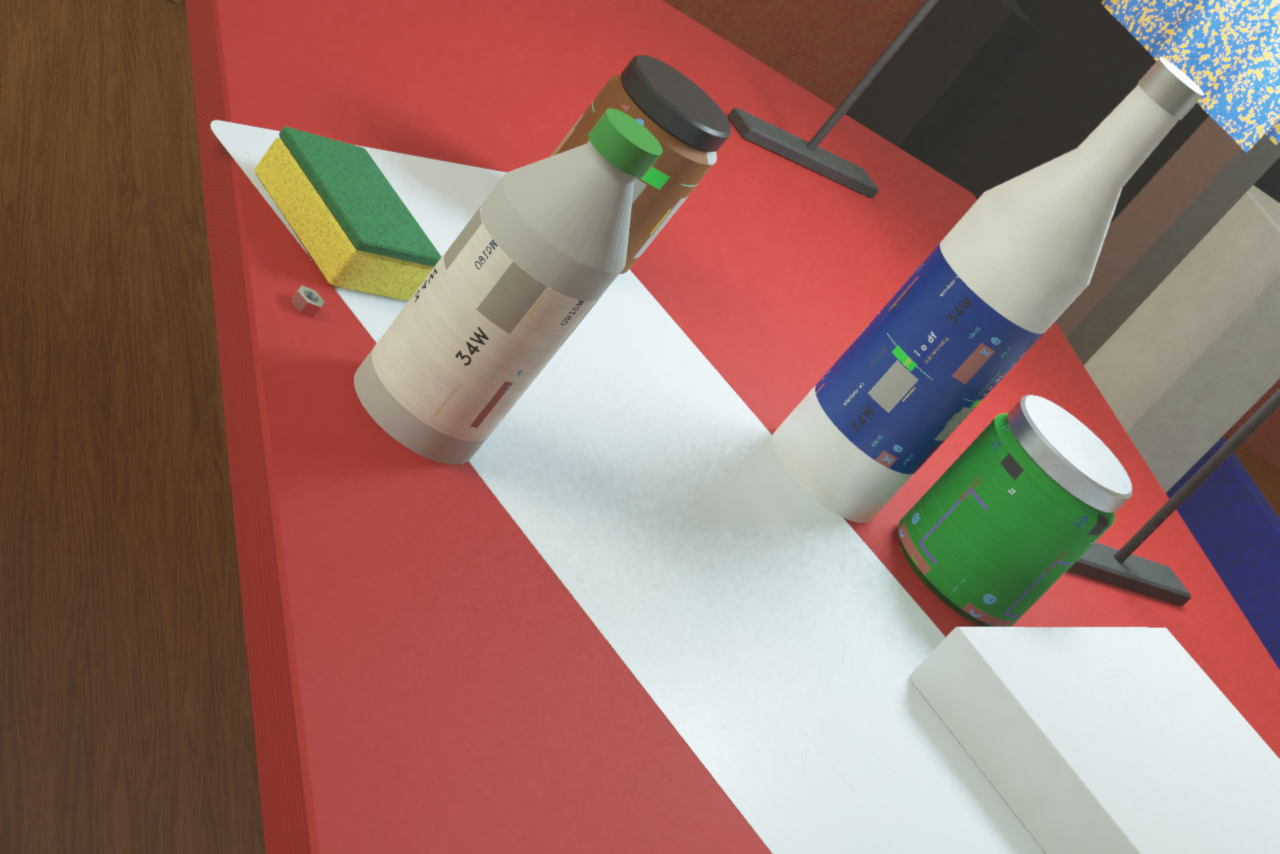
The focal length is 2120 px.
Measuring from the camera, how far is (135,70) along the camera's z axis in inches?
112.67

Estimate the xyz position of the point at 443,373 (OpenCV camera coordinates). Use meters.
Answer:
(-0.086, -0.023, 0.927)

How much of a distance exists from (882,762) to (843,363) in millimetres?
271

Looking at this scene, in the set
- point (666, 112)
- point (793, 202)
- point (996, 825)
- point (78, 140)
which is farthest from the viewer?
point (78, 140)

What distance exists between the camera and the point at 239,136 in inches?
42.44

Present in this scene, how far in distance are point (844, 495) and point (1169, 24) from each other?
19.50 inches

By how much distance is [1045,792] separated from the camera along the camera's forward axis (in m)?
1.044

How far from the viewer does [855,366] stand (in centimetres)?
118.3

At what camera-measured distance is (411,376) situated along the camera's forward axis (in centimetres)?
93.3

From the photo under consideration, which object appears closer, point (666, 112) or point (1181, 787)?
point (1181, 787)

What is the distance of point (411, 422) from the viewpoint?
0.939 metres

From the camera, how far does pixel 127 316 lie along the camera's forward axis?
2.372 m

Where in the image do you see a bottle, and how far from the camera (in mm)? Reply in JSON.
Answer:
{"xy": [507, 294], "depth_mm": 909}

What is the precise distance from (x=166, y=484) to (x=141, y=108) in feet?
2.611

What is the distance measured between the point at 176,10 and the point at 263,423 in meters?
2.355

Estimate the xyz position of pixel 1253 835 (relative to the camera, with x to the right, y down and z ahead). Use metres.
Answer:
(0.324, 0.216, 1.121)

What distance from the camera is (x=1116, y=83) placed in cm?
347.4

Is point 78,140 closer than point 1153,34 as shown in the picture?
No

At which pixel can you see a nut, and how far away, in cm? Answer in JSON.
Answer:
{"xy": [307, 301], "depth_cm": 97.4}
